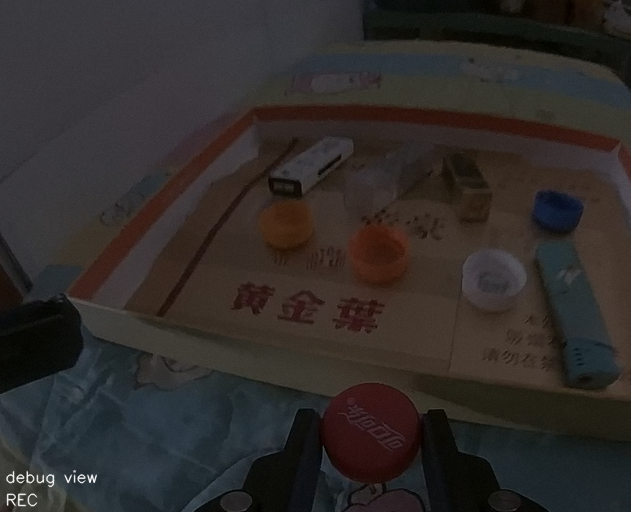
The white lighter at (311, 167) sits 10.8 inches from the camera.
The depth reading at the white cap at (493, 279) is 7.2 inches.
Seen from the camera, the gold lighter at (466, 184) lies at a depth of 8.8 inches.
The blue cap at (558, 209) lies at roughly 8.3 inches from the camera.
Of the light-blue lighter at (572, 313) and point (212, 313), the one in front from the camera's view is the light-blue lighter at (572, 313).
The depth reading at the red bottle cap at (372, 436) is 4.2 inches.
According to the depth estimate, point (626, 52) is 27.9 inches from the camera.
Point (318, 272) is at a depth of 8.5 inches.
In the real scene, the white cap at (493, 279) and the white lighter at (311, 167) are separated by 5.6 inches, point to point.
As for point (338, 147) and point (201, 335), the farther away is point (338, 147).
